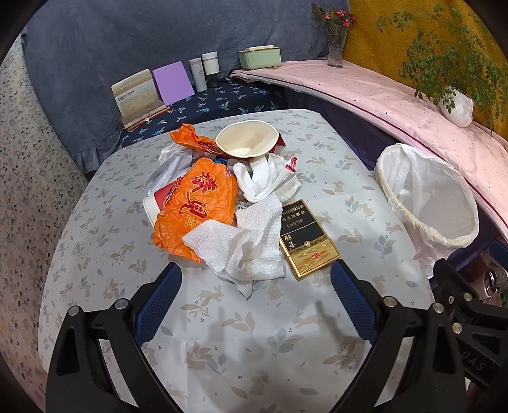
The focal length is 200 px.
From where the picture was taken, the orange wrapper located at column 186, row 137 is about 0.293 m away.
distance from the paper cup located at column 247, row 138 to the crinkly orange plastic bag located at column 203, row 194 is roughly 0.097 m
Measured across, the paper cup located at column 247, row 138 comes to 0.051 m.
